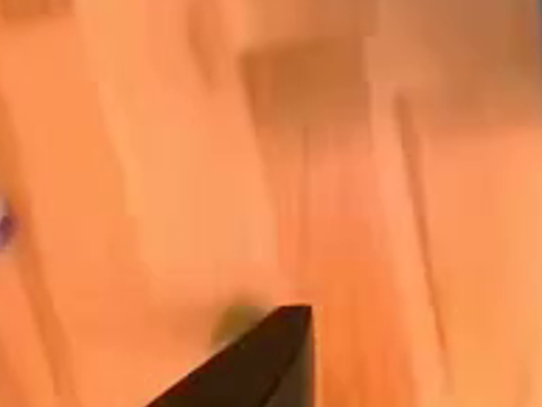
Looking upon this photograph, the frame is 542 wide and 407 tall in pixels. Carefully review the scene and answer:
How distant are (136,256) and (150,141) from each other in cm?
3.9

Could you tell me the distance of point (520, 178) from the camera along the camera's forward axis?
0.276m

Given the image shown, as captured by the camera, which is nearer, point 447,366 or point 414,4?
point 414,4

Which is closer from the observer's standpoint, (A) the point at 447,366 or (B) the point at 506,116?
(B) the point at 506,116

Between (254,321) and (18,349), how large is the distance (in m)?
0.082

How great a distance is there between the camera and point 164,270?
11.98 inches

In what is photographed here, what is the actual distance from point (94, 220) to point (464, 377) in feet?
0.433

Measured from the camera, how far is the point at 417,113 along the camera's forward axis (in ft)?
0.903

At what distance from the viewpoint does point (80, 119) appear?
293 millimetres

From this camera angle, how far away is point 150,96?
28.7 centimetres

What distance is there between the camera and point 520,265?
0.285 m

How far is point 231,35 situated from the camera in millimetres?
277

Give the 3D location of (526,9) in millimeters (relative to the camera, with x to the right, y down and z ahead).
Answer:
(76, -57, 261)

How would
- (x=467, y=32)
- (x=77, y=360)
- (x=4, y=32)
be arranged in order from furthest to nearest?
(x=77, y=360) > (x=4, y=32) > (x=467, y=32)

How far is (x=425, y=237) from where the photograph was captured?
28.7 centimetres

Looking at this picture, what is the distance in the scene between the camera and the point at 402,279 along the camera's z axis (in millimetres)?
292

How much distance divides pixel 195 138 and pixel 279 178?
0.029 metres

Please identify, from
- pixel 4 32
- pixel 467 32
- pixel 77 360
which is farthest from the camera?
pixel 77 360

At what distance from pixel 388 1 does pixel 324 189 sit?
6.2 cm

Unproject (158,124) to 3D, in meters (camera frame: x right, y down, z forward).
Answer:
(-0.034, -0.025, 0.289)

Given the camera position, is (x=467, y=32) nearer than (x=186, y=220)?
Yes

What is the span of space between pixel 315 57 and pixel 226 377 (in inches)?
7.87

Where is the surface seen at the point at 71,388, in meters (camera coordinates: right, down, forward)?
(-0.067, 0.063, 0.323)
